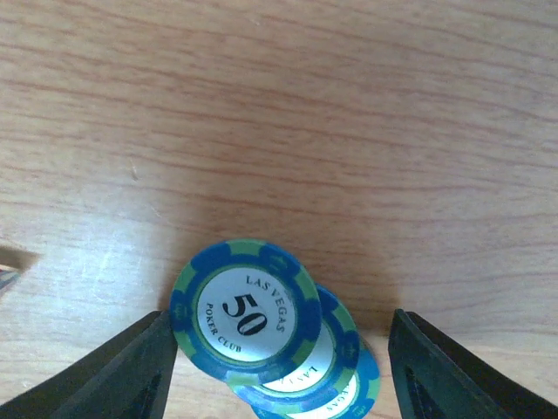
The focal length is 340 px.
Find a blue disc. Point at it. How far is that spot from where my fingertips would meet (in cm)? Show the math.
Where the fingertips would meet: pixel (283, 330), depth ~ 9.5 cm
Blue disc: pixel (247, 310), depth ~ 8.7 cm
Ahead = object depth - fingertip depth = 8.7 - 9.5 = -0.8 cm
Right of the fingertips ~ -0.9 cm
Down from the fingertips ~ -0.8 cm
Distance = sqrt(ahead**2 + right**2 + down**2) = sqrt((-0.8)**2 + (-0.9)**2 + (-0.8)**2) = 1.4 cm
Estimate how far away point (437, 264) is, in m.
0.094
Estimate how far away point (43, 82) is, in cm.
7.7
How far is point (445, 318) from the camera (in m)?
0.099
